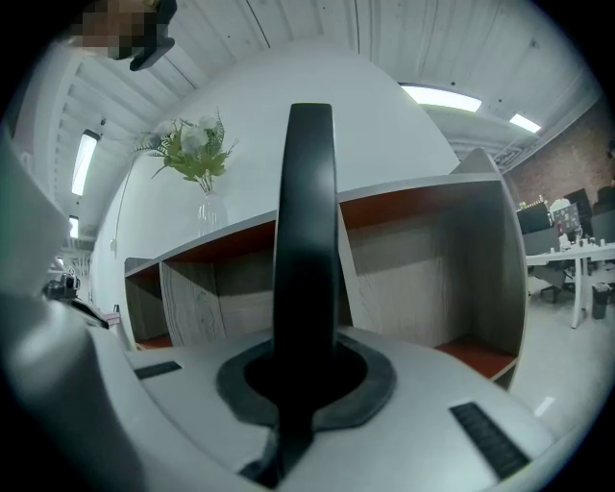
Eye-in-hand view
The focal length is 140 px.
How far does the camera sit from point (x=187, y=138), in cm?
19.9 cm.
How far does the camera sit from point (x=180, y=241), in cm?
39.3 cm.
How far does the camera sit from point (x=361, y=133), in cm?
32.1 cm.
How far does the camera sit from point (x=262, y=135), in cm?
38.3 cm.
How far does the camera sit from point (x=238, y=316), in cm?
30.0 cm.
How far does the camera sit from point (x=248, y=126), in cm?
40.9 cm.
